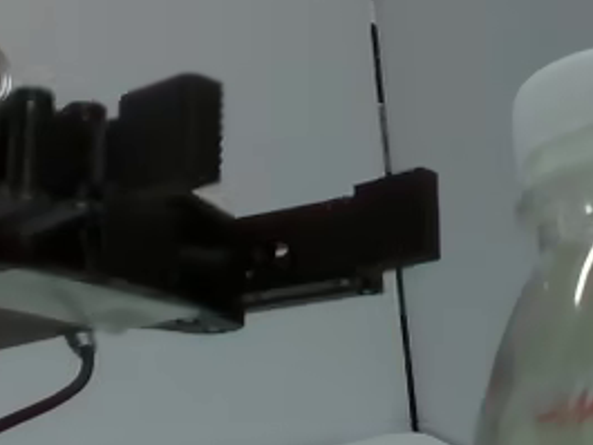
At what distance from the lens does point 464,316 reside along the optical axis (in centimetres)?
87.1

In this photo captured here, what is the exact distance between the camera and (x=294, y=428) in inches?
36.71

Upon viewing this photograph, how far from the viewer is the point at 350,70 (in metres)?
0.914

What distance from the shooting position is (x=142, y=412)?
2.921 ft

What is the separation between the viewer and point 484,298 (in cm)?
84.3

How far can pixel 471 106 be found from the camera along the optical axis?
0.817 meters

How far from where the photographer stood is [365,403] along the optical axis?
951 millimetres

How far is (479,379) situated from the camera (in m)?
0.868

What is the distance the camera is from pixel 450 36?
2.708ft
